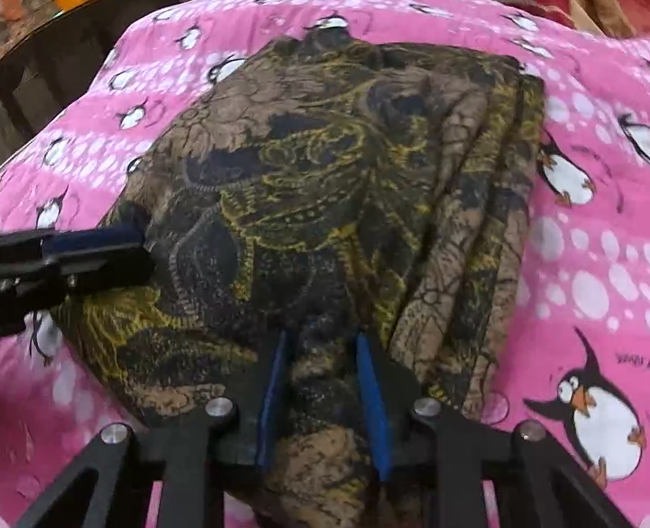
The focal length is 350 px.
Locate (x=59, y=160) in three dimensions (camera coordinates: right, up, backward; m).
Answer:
(-0.285, 0.108, -0.283)

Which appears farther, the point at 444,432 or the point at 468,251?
the point at 468,251

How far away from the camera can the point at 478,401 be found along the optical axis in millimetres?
101

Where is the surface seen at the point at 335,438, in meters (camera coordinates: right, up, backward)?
(0.003, -0.050, -0.091)

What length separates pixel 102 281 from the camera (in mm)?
127

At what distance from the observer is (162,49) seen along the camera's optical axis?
36.1cm

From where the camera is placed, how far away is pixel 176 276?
0.445 feet

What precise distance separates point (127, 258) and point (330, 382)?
0.10 meters

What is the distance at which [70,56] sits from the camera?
1.02 meters

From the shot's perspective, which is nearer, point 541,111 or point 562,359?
point 562,359

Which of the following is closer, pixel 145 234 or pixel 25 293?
pixel 25 293

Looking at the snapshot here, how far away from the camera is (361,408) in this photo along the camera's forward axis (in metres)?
0.10

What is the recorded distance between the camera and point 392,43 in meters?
0.22

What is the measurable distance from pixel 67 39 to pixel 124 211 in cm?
155.8

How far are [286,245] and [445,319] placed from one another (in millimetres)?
63

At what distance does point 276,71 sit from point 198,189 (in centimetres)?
12.9

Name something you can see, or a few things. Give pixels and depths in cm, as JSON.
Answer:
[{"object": "garment", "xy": [336, 182], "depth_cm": 13.9}, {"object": "dark table", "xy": [79, 29], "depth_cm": 97.0}]

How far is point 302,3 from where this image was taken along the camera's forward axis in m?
0.31
